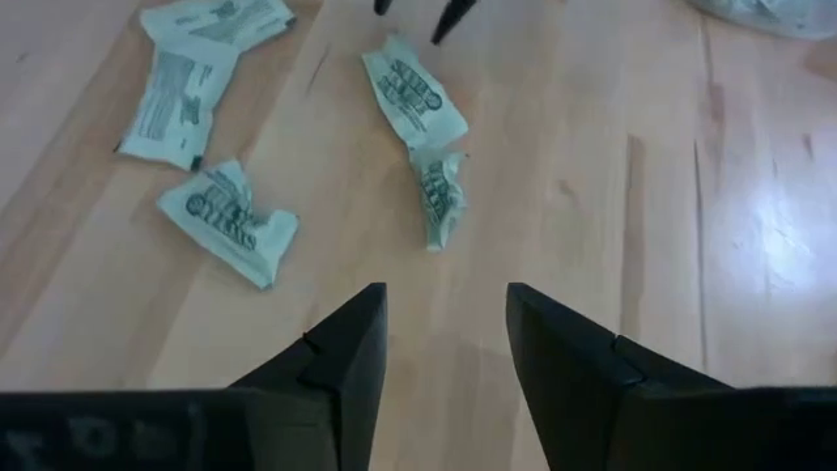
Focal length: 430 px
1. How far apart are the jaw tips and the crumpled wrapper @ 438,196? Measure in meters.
~0.082 meters
